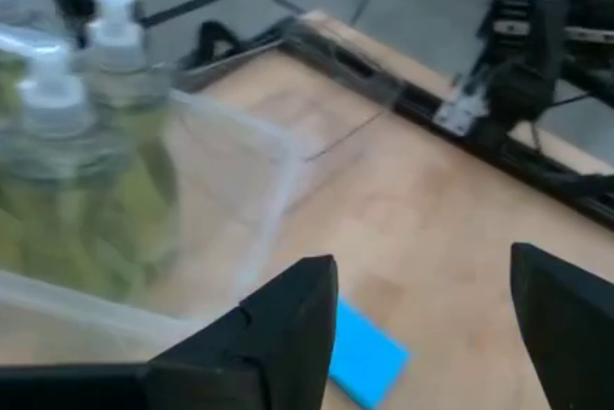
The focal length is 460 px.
Prompt: Picture a shutter sliding up over the image from the bottom. Which gets covered first: the light-blue sponge or the yellow-green soap bottle @ column 128, row 82?
Response: the light-blue sponge

Prompt: With focus locked on the light-blue sponge, does the yellow-green soap bottle @ column 128, row 82 sit in front of the focus or behind the focus?
Response: in front of the focus

Prompt: If the photo were rotated 90 degrees clockwise, which would be further left: the light-blue sponge or the yellow-green soap bottle @ column 128, row 82?
Response: the light-blue sponge

Prompt: If the two objects switched spots, which would shift left in the camera's view, the yellow-green soap bottle @ column 128, row 82 or the light-blue sponge?
Response: the light-blue sponge

Prompt: If only the right half of the picture were kept, would the yellow-green soap bottle @ column 128, row 82 be cropped out?
Response: yes

Prompt: To make the light-blue sponge as far from the camera as the yellow-green soap bottle @ column 128, row 82, which way would the light-blue sponge need to move, away from the camera or toward the camera?
Response: toward the camera

